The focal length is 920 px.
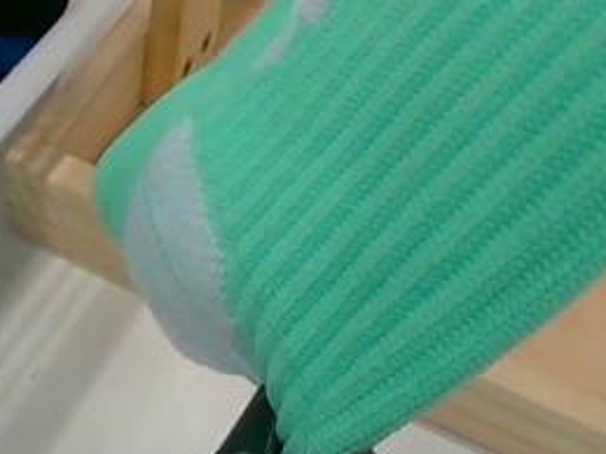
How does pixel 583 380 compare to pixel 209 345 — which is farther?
pixel 583 380

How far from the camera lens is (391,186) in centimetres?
10.0

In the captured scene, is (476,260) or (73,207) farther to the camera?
(73,207)

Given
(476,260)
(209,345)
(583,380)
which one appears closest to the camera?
(476,260)

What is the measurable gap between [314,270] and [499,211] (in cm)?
2.6

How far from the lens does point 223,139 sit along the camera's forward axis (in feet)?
0.41

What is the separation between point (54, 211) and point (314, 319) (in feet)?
0.95

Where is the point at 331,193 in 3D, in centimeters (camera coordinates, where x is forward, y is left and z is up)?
(10.7, -0.3, 0.4)

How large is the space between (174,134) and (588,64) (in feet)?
0.23

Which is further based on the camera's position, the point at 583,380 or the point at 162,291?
the point at 583,380

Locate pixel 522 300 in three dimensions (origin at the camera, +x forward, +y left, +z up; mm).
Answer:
(89, -22, -7)

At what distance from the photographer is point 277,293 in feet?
0.37

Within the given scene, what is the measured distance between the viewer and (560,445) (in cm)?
36.0

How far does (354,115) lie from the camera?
10.5cm

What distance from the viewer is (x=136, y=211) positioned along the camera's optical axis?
0.14 m

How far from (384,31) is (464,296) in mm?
31

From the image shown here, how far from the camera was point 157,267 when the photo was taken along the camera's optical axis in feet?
0.44

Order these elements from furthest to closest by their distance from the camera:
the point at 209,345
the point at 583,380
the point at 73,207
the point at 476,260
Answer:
the point at 583,380 → the point at 73,207 → the point at 209,345 → the point at 476,260

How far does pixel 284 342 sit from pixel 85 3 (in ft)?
0.89

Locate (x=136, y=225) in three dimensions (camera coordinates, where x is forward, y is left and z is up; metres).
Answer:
(0.139, 0.025, 0.000)

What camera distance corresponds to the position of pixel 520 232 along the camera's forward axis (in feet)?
0.29

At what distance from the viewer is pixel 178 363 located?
1.257 feet

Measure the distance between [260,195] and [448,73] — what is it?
32 mm
